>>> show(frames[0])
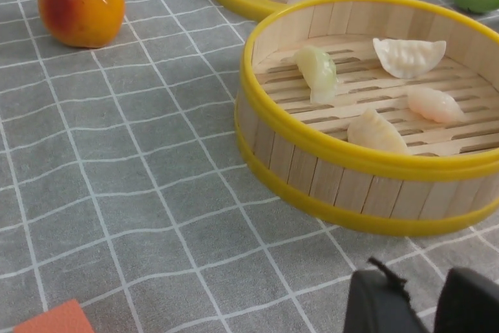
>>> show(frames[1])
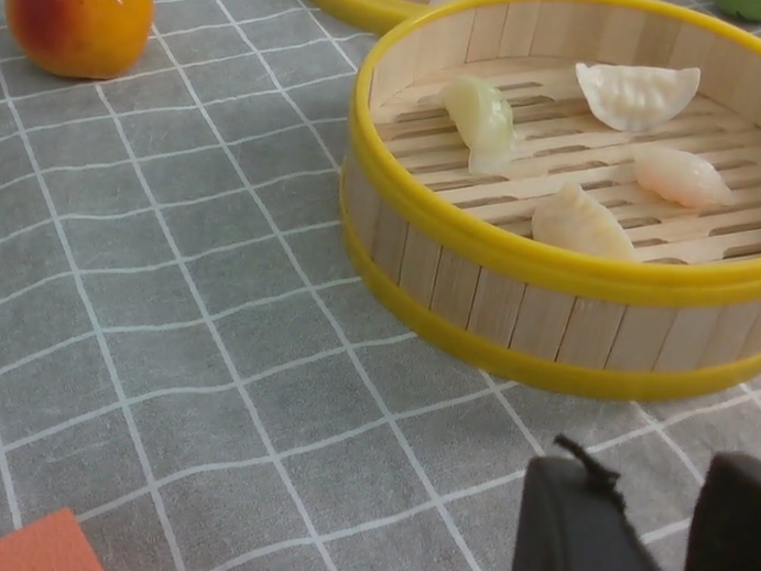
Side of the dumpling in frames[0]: right.
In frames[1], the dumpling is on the right.
